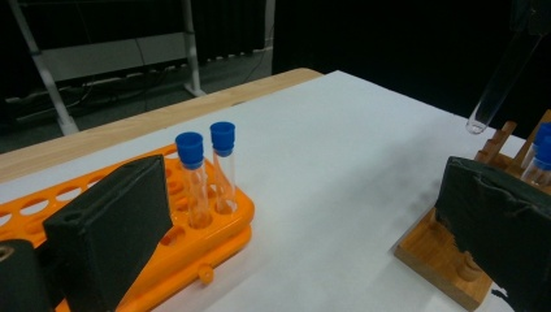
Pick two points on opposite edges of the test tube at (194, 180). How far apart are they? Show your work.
Actual size ≈ 1.3 cm
Opposite edges: (185, 181), (206, 179)
Size in pixels = √((206 - 185)² + (181 - 179)²) = 21 px
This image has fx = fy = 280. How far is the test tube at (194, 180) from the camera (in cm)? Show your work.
Distance from the camera = focal length · actual size / size in pixels = 280 · 1.3 / 21 = 17.3 cm
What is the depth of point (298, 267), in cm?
23.7
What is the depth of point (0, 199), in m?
0.273
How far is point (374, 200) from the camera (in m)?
0.306
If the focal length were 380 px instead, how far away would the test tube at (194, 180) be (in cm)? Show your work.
Distance from the camera = focal length · actual size / size in pixels = 380 · 1.3 / 21 = 23.5 cm
